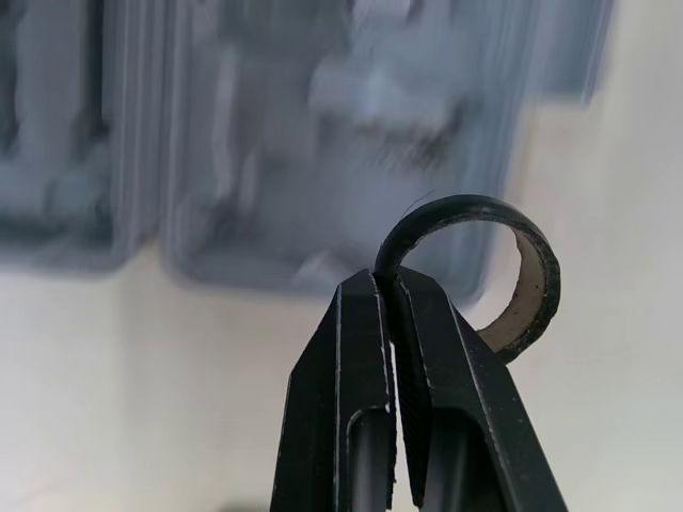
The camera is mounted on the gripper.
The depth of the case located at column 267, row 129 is 143 mm.
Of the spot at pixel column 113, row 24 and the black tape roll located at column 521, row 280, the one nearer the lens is the black tape roll located at column 521, row 280.
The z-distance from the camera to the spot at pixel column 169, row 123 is 130 mm.
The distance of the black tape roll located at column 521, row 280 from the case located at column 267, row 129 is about 96 mm.
